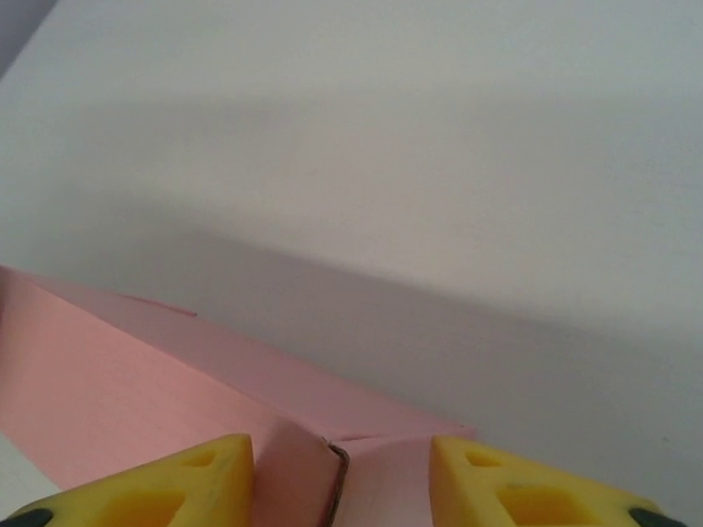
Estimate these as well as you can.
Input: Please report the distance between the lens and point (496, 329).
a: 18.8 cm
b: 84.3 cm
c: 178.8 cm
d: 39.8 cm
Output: a
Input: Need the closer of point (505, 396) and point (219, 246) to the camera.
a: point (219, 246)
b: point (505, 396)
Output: b
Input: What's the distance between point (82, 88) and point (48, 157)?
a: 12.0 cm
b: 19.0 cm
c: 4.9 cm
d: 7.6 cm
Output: d
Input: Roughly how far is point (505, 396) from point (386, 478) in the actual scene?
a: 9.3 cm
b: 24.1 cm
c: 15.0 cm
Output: a
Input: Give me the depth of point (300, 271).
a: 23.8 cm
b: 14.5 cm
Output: a
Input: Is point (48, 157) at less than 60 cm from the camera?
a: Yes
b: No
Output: a
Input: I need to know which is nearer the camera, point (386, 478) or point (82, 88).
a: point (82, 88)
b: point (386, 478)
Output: b
